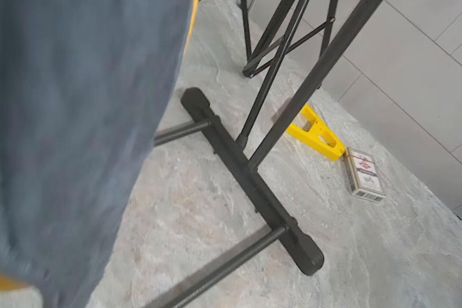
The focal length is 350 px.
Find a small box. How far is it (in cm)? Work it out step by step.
Location: (364, 181)
Opposite edges: (353, 149), (370, 200)
Size in the image = sqrt((370 - 353)^2 + (200 - 149)^2) = 54 px
Physical size ≈ 9.3 cm
Distance = focal length * physical size / size in the image = 350 * 9.3 / 54 = 60.3 cm
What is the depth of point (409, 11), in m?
0.656
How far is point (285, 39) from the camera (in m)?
0.486
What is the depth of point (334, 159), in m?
0.629
